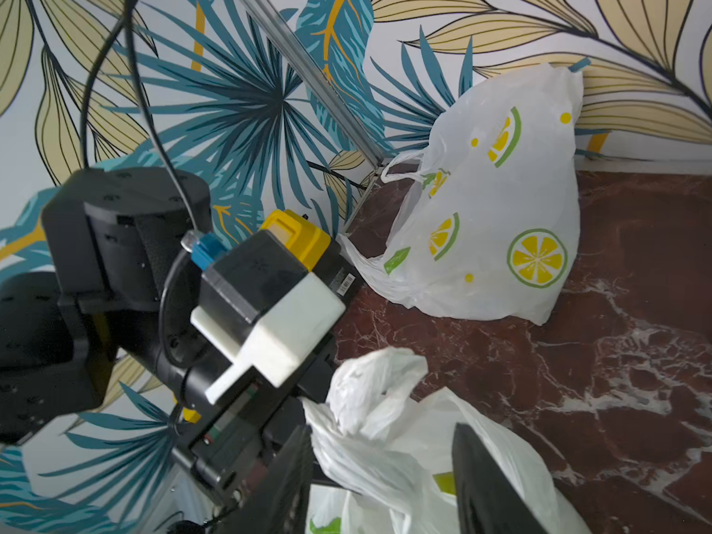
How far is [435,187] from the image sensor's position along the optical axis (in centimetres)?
51.8

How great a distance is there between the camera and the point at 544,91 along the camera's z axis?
1.169 ft

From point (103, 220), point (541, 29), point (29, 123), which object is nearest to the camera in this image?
point (103, 220)

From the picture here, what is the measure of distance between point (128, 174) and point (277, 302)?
0.143m

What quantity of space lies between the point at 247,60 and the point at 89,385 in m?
0.633

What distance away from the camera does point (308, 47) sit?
65.4 cm

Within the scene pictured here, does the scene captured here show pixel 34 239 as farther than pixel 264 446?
Yes

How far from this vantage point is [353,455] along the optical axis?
15.6cm

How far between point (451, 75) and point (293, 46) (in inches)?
13.91

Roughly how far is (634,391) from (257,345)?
390 mm

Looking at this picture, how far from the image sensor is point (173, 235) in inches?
6.70

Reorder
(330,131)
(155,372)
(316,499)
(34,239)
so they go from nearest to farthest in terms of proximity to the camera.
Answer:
(155,372)
(316,499)
(34,239)
(330,131)

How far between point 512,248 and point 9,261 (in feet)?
2.375

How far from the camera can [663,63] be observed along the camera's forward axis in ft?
1.047

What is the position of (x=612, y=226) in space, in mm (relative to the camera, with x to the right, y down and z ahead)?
(341, -50, 388)

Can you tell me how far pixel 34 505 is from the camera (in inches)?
24.21

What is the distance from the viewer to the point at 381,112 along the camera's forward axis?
0.692 metres

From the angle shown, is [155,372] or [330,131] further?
[330,131]

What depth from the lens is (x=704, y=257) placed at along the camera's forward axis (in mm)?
315

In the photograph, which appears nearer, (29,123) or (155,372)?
(155,372)

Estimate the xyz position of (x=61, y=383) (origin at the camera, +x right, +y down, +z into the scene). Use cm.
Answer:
(-15.6, 5.8, 18.1)

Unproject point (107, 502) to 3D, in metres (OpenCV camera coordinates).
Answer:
(-0.502, 0.446, 0.685)

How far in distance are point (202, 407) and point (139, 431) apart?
2.162 ft
